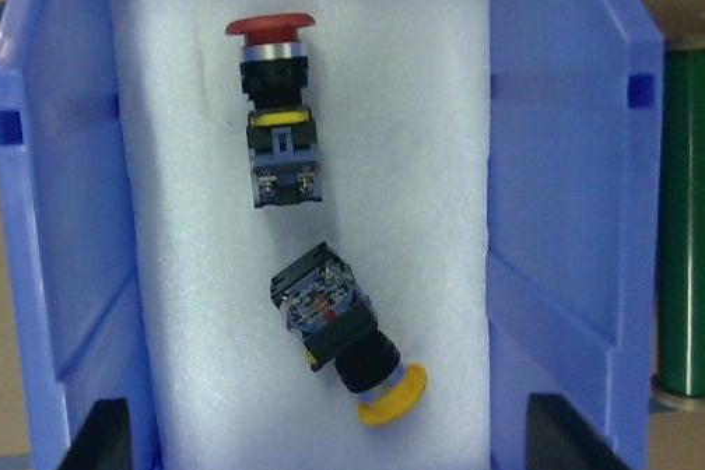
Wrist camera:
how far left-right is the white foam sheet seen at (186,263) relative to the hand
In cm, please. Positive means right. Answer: -5.5
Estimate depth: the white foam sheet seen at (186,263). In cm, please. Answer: 31.1
